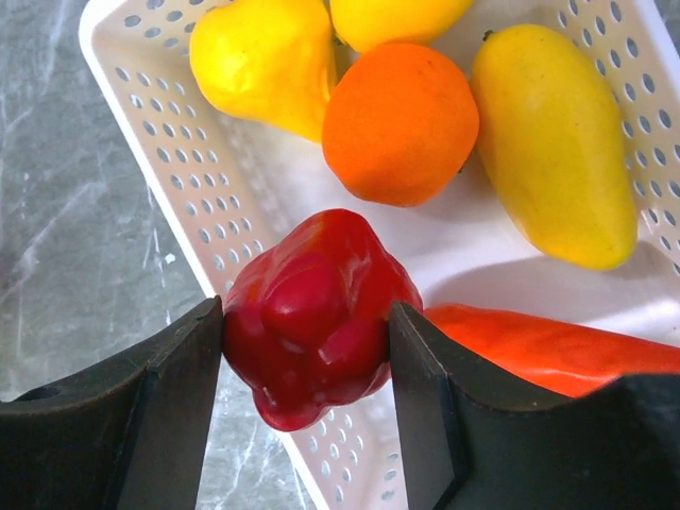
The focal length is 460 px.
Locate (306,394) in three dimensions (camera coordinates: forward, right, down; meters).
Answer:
(0.134, -0.010, 0.041)

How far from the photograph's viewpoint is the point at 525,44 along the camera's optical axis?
0.672ft

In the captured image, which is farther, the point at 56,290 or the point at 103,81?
the point at 56,290

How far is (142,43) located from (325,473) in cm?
24.1

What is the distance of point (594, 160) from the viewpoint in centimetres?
19.2

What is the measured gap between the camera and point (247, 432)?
0.324m

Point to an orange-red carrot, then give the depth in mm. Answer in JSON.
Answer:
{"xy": [571, 352], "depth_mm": 200}

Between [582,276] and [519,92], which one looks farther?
[582,276]

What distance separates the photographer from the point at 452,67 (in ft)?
0.661

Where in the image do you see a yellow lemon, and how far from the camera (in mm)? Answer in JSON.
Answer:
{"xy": [267, 62], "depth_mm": 214}

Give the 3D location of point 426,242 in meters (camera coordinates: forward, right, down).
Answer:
(0.271, 0.050, -0.007)

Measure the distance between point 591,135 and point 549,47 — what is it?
44 mm

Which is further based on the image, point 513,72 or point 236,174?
point 236,174

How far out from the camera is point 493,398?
0.231ft

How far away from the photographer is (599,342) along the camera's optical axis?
0.651ft

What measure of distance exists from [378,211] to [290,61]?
0.099 metres

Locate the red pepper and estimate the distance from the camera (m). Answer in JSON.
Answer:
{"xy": [316, 308], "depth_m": 0.126}

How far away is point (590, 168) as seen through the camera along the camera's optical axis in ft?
0.632

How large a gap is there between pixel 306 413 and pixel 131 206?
235 millimetres

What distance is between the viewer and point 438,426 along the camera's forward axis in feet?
0.274
